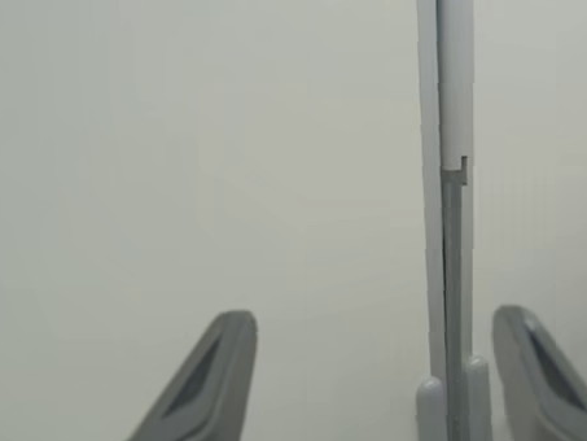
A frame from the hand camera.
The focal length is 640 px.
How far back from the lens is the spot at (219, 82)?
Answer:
Approximately 56.7 cm
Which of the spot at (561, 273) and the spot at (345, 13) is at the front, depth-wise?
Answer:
The spot at (345, 13)
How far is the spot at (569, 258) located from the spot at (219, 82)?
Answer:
Approximately 54.0 cm
